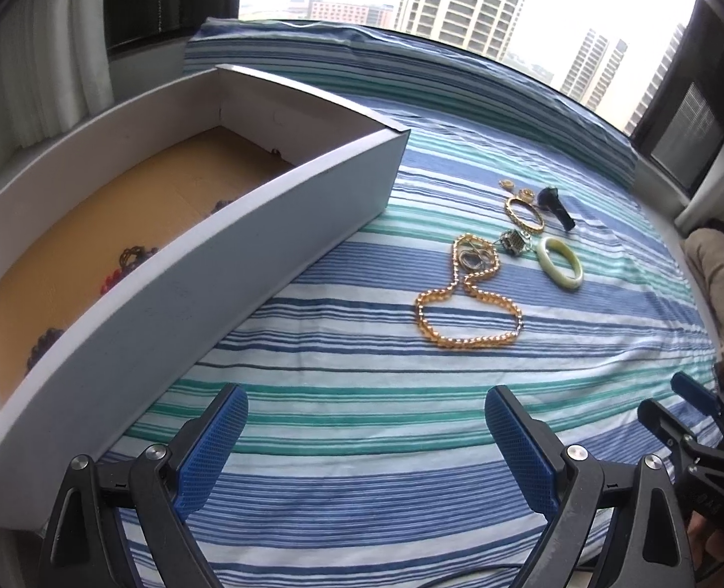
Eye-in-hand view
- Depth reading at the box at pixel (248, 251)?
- 7.0 inches.
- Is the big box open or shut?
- Open at the top
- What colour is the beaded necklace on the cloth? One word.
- Gold
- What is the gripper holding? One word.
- Nothing
